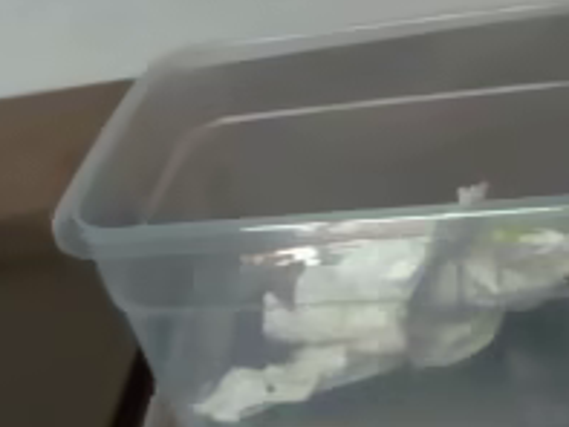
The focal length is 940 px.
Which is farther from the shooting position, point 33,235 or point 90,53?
point 90,53

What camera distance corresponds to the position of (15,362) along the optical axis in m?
0.403

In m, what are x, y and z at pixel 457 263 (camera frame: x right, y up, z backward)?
(0.051, -0.015, -0.273)

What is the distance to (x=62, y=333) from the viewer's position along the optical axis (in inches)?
16.33

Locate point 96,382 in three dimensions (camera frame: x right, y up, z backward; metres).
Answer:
(-0.075, -0.067, -0.381)

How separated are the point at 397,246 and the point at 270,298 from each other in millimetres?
46

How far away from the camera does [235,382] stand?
32.3 centimetres

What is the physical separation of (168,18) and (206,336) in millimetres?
353

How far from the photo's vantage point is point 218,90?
374mm

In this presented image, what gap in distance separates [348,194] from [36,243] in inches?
6.94

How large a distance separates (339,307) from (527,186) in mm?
125

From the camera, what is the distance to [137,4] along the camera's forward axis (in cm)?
61.5

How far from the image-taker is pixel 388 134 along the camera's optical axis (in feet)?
1.235

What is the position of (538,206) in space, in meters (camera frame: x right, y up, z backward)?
(0.071, 0.002, -0.258)

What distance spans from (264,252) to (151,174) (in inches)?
3.06

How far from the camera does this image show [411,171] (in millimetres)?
382

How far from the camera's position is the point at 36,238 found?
1.576ft

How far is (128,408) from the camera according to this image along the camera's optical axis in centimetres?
36.4

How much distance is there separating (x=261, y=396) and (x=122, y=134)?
103 millimetres
